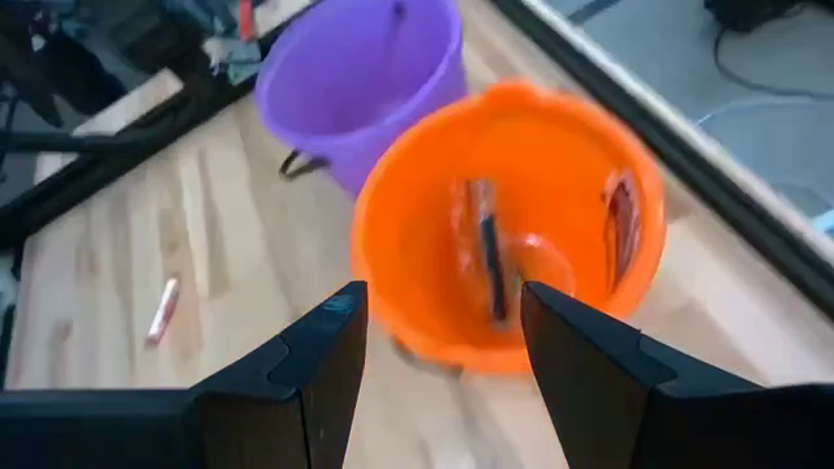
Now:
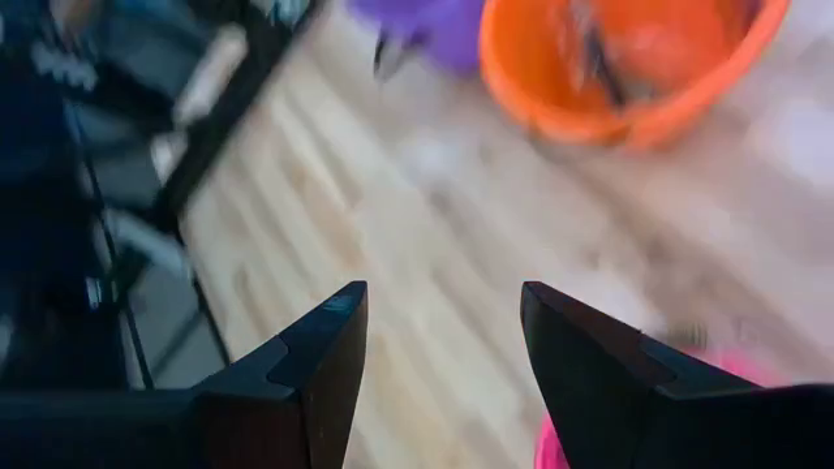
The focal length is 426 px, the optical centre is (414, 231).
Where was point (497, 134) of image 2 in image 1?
hidden
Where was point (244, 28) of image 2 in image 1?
[177, 75]
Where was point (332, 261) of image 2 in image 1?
[167, 350]
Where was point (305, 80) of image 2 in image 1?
[225, 144]
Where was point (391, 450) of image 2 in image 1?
out of view
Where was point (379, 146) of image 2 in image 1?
[266, 242]
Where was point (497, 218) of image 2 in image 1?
hidden
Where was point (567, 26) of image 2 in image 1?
[465, 205]
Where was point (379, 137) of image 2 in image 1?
[269, 233]
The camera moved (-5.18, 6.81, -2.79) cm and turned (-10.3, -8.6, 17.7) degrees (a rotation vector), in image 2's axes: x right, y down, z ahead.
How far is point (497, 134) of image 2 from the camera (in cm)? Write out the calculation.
In image 1: hidden, so can't triangulate
Depth ≈ 42.1 cm
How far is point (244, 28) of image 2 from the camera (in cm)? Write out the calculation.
In image 1: (177, 75)
Lens distortion: small
Corrected for the turn = (177, 75) rotated by (10.3, 8.6, -17.7) degrees = (195, 71)
Shift in x = 195 − 244 = -49 px
Pixels from centre = 195 − 414 = -219 px
Depth = (focal length × move right − pixels from centre × move ahead) / shift = (426 × (-5.18) − (-219) × (-2.79)) / (-49) = (-2206.68 − 611.01) / (-49) = -2817.69 / (-49) = 57.5 cm
